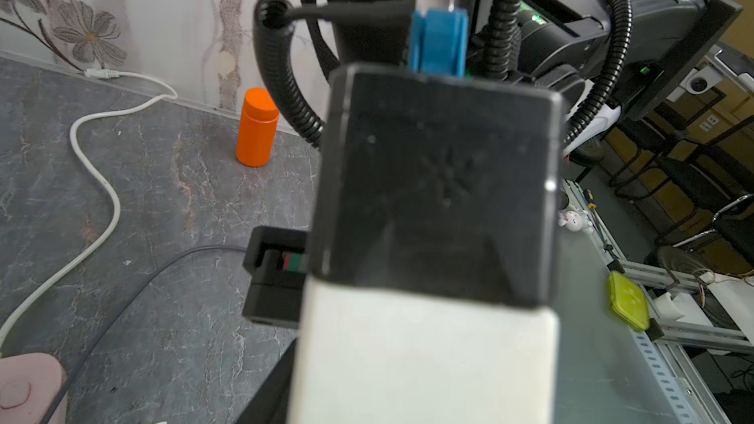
1. what's the forward distance to the pink power strip seen at (9, 388) from the fingertips along the approach axis
Roughly is fine.
4 inches
2. How far is the pink power strip seen at (9, 388) laterally from where the fingertips are? Roughly is fine.
left by 11 inches
3. How much higher or lower than the tool line is the pink power strip seen at (9, 388), as seen by the wrist camera? Roughly is fine.
down by 7 inches
